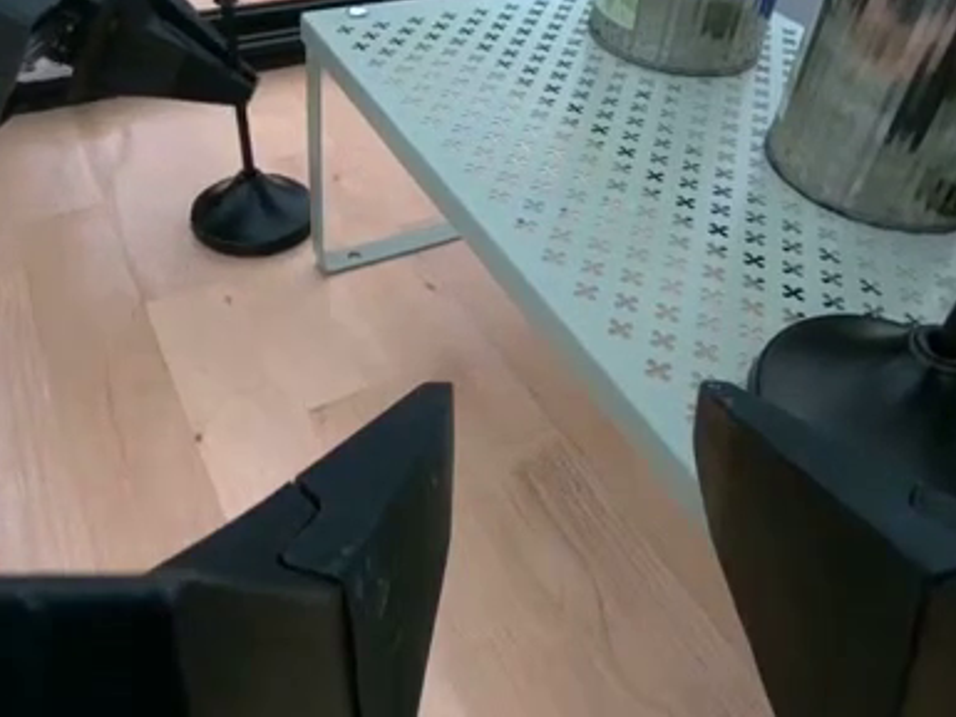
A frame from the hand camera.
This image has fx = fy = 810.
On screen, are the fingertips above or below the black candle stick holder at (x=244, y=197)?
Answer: Below.
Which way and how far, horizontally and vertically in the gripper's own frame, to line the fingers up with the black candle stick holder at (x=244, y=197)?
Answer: Left 15 centimeters and down 6 centimeters.
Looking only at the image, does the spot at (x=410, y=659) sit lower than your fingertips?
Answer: Yes.
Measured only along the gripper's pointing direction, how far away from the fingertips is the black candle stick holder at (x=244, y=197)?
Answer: About 33 centimeters.
